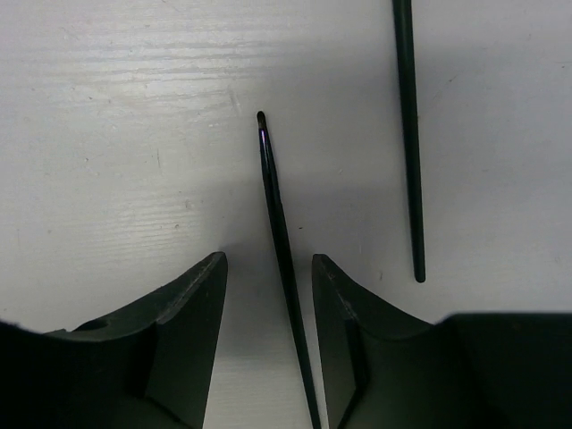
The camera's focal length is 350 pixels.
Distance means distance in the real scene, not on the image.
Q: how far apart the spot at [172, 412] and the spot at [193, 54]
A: 11cm
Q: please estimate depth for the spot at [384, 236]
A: 15cm
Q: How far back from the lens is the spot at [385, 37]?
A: 12cm
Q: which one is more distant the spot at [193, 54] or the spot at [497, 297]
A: the spot at [497, 297]
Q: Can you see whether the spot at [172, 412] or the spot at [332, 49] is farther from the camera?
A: the spot at [332, 49]
